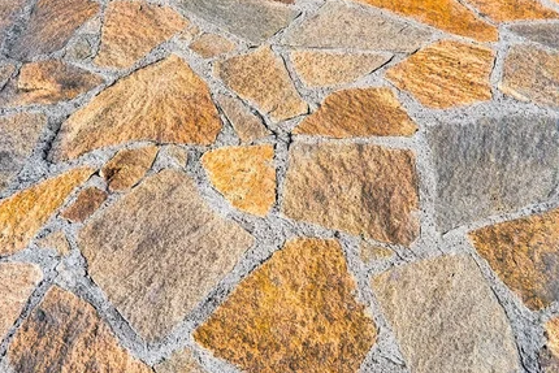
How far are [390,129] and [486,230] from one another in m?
0.51

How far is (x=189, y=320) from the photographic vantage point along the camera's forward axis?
1.85 meters

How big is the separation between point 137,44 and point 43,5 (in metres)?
0.60

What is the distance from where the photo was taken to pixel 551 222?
6.76ft

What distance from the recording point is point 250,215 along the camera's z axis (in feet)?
6.86

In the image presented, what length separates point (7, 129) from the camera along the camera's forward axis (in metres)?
2.46

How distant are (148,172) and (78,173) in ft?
0.79

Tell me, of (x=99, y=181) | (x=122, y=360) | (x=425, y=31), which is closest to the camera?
(x=122, y=360)

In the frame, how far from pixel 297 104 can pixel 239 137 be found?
264mm

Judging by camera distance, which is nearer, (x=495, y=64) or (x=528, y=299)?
(x=528, y=299)

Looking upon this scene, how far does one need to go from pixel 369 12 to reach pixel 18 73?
149 cm

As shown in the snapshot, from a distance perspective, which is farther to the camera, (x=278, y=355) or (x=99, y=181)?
(x=99, y=181)

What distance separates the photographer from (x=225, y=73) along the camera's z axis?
8.55 feet

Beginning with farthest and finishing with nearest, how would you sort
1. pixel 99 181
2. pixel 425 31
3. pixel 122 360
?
pixel 425 31, pixel 99 181, pixel 122 360

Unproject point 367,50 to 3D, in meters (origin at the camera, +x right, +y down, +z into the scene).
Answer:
(0.36, -0.55, 2.68)

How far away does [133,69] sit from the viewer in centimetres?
266

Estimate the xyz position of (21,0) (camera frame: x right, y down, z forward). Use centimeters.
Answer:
(-120, -86, 311)

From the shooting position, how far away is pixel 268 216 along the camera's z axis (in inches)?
82.0

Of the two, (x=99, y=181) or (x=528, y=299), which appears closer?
(x=528, y=299)

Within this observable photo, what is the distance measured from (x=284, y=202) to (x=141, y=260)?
1.57 feet

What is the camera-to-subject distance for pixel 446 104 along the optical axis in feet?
7.93

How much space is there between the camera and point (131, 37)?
9.33 ft

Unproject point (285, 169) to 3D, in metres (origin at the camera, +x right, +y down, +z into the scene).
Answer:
(0.02, -0.06, 2.21)
